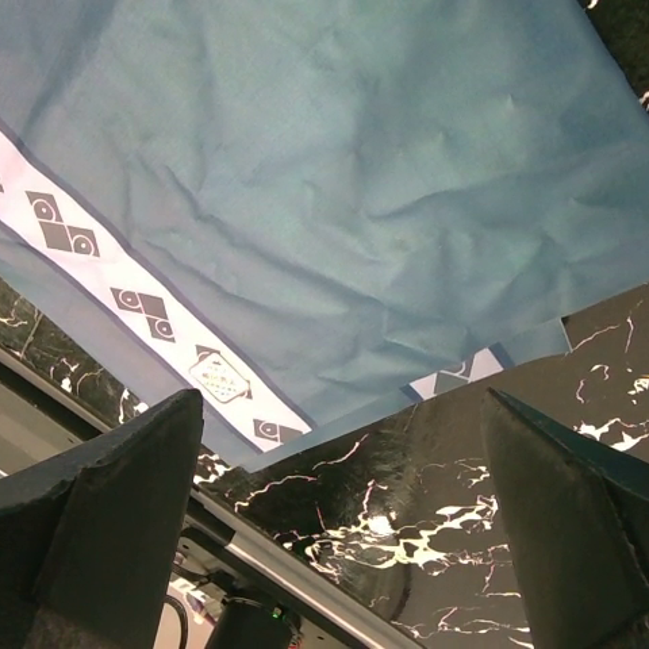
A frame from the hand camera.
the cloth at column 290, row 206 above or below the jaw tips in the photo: Above.
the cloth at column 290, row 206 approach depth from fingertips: 0.10 m.
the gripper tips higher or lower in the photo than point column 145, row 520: Higher.
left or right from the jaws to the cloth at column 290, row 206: Left.
